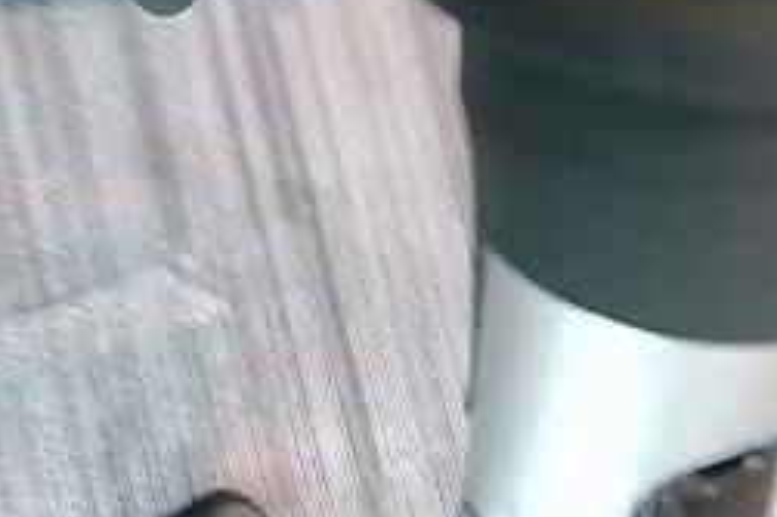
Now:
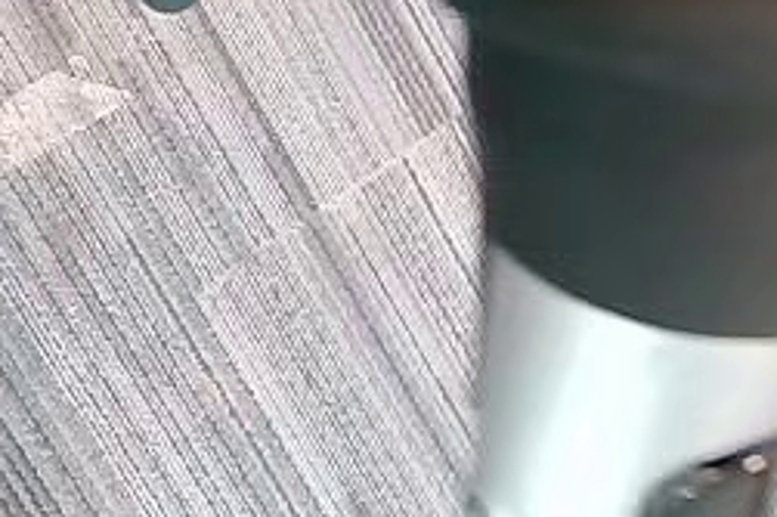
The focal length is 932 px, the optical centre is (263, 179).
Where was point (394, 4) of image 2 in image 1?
hidden
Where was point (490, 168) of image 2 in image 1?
on the gripper
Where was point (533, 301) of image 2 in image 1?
on the gripper
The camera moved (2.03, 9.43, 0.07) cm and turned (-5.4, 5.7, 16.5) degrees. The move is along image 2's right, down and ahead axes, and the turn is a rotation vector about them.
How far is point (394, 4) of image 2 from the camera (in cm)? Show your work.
Match in image 1: hidden, so can't triangulate
Estimated depth ≈ 68.2 cm
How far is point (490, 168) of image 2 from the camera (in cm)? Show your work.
Match in image 1: it moves with the camera, so can't triangulate
Estimated depth ≈ 7.3 cm
